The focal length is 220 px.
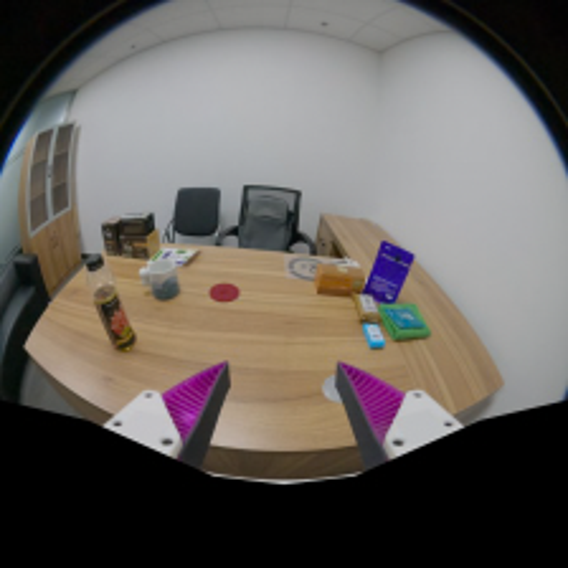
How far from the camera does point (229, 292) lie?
0.648 meters

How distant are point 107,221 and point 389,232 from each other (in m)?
1.702

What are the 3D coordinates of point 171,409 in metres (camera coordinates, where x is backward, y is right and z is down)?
(-0.083, -0.055, 0.061)

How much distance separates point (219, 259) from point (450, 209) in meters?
1.113

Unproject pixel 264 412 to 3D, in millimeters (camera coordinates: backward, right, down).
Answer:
(-358, -38, 239)

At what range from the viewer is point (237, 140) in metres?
1.534

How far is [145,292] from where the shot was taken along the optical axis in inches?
22.91

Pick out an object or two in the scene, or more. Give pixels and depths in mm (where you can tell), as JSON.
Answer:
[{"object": "orange-brown packet", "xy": [338, 282], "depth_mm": 681}, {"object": "bottle", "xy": [112, 310], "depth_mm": 348}, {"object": "small red disc", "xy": [224, 295], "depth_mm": 634}, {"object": "purple box", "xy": [389, 267], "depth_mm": 667}, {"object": "wooden conference table", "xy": [254, 343], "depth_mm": 500}, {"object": "wooden cabinet", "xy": [49, 199]}]

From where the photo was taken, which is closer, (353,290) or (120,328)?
(120,328)

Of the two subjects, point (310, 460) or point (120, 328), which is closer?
point (310, 460)

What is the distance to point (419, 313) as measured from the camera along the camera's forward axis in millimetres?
632

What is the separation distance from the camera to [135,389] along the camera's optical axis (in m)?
0.330

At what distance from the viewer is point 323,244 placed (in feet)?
4.897

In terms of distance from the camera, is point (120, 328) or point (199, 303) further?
point (199, 303)

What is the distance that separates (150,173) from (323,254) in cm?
170.5

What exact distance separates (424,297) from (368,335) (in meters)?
0.437

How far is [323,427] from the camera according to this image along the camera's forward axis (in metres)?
0.342

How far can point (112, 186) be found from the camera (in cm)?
154.2
